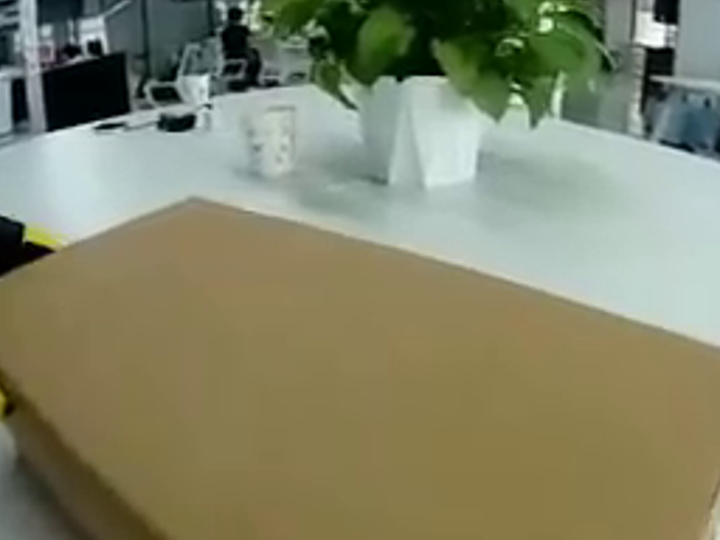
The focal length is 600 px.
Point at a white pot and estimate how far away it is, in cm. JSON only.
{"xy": [423, 130], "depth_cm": 61.5}
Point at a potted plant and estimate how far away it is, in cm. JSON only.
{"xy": [434, 29], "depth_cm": 53.7}
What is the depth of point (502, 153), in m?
0.824
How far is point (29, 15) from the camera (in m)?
1.487
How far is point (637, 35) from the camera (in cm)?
551.0
